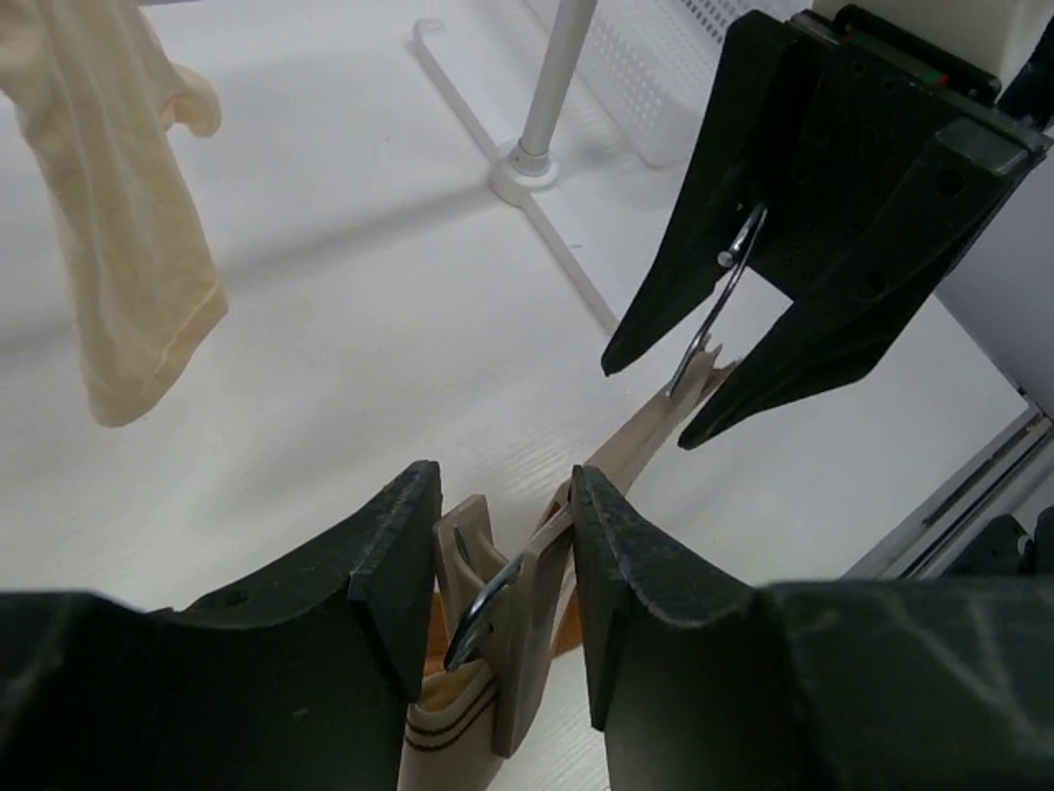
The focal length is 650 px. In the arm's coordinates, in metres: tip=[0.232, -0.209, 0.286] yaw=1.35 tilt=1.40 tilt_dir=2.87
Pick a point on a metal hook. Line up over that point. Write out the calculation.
Metal hook: at (733, 259)
Where the gripper would land: (391, 649)
Error right in the picture ≈ 0.089 m
Error up in the picture ≈ 0.102 m
Picture right, in the arm's axes = (cos(yaw), sin(yaw)) = (cos(1.35), sin(1.35)) = (0.219, 0.976)
Picture up, in the arm's axes = (-sin(yaw), cos(yaw)) = (-0.976, 0.219)
Move = error right × picture right + error up × picture up = 0.089 × (0.219, 0.976) + 0.102 × (-0.976, 0.219) = (-0.080, 0.109) m
New position = tip + move = (0.232, -0.209) + (-0.080, 0.109) = (0.152, -0.100) m
Length of the move = √((-0.080)² + 0.109²) = 0.135 m
Already lined up (within 0.02 m)? 0.135 ≥ 0.02, so no
